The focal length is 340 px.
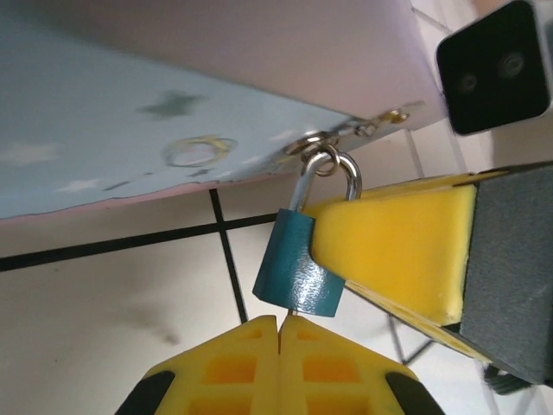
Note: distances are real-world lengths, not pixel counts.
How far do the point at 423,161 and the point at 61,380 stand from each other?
287 millimetres

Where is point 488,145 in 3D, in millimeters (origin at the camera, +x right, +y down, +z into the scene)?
(274, -82, 434)

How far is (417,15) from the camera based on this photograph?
38.1 centimetres

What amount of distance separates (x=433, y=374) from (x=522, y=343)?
0.155 m

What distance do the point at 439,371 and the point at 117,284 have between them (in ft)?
0.697

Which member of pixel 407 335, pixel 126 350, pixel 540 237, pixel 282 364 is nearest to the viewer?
pixel 282 364

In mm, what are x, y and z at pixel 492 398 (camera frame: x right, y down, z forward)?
(169, 146, 263)

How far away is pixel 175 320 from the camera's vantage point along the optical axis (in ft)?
0.400

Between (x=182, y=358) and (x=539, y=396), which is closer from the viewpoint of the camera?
(x=182, y=358)

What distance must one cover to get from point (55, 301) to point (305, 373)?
0.255 ft

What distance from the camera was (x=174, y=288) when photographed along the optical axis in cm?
12.5

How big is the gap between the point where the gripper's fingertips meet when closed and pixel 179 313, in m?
0.047

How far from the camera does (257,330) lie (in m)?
0.082

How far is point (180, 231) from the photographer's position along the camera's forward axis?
13.2 centimetres

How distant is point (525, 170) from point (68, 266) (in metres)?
0.134

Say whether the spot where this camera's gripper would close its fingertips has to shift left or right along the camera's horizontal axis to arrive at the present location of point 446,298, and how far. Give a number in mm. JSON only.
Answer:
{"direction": "right", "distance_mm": 38}

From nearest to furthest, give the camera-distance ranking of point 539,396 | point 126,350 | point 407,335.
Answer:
point 126,350 → point 407,335 → point 539,396

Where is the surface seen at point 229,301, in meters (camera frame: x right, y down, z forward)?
(-0.018, 0.037, 0.138)

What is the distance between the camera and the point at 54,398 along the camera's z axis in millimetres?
94

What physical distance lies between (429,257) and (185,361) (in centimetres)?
5.9

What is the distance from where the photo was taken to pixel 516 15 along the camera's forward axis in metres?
0.119

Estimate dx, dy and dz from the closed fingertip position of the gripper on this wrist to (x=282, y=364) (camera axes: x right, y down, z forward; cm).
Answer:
(0.0, -0.4, -2.7)

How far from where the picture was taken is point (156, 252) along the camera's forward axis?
12.4 centimetres

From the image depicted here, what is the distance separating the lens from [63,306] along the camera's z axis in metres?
0.101

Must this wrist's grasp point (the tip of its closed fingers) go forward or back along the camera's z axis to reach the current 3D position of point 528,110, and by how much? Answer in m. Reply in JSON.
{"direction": "forward", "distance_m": 0.029}

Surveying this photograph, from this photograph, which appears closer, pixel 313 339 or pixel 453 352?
pixel 313 339

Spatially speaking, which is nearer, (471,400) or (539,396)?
(471,400)
